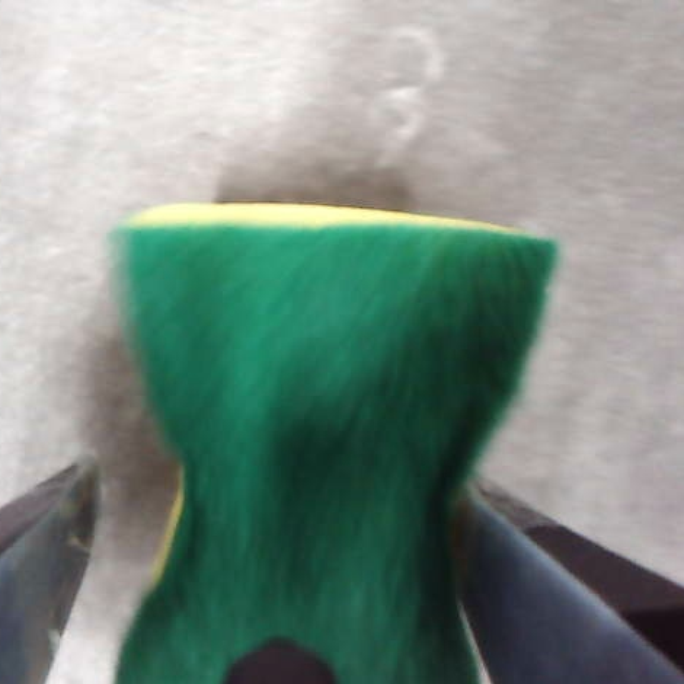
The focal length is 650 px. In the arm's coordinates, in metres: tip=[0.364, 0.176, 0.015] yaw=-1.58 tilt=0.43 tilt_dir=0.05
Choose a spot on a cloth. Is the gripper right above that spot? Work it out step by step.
Cloth: pixel (331, 438)
Spot straight below the gripper: (268, 474)
Gap right in the image ≈ 0.010 m
Gap up in the image ≈ 0.010 m
Image right, in the arm's axes = (cos(yaw), sin(yaw)) = (cos(-1.58), sin(-1.58)) = (-0.009, -1.000)
Image up, in the arm's axes = (-sin(yaw), cos(yaw)) = (1.000, -0.009)
Move = gap right · image right + gap up · image up = 0.010 · (-0.009, -1.000) + 0.010 · (1.000, -0.009) = (0.010, -0.010) m
Goal = tip + move = (0.364, 0.176) + (0.010, -0.010) = (0.374, 0.166) m
Length of the move = √(0.010² + (-0.010)²) = 0.014 m
Lined up (within 0.02 m)? 0.014 < 0.02, so yes
